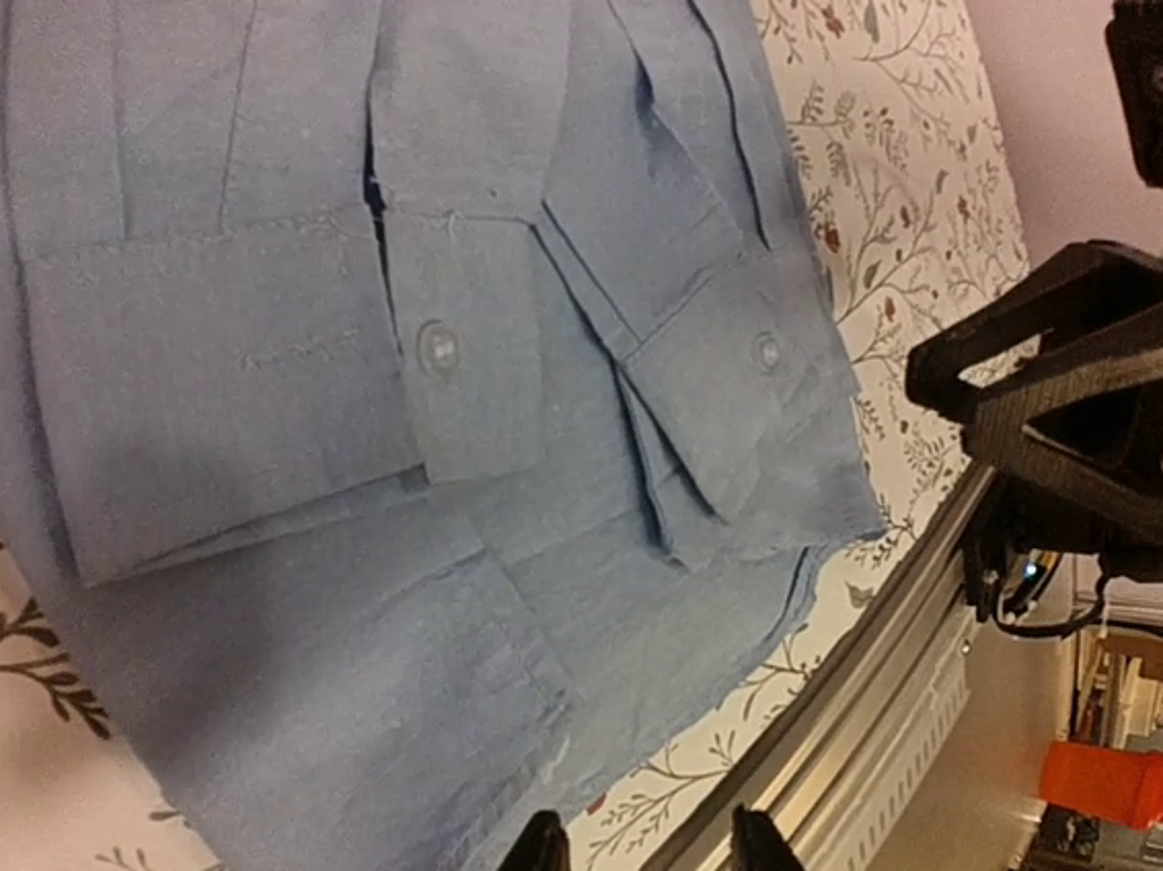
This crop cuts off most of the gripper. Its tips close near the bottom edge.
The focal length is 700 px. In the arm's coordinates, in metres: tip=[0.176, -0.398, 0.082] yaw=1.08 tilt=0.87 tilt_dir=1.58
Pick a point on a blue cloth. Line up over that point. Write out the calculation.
Blue cloth: pixel (488, 481)
Going straight down, the gripper lands at: (415, 703)
Error right in the image ≈ 0.022 m
Error up in the image ≈ 0.048 m
Image right, in the arm's axes = (cos(yaw), sin(yaw)) = (cos(1.08), sin(1.08)) = (0.471, 0.882)
Image up, in the arm's axes = (-sin(yaw), cos(yaw)) = (-0.882, 0.471)
Move = error right * image right + error up * image up = 0.022 * (0.471, 0.882) + 0.048 * (-0.882, 0.471) = (-0.032, 0.042) m
New position = tip + move = (0.176, -0.398) + (-0.032, 0.042) = (0.144, -0.356) m
Length of the move = sqrt((-0.032)^2 + 0.042^2) = 0.053 m
Lined up already (within 0.02 m)? 0.053 >= 0.02, so no
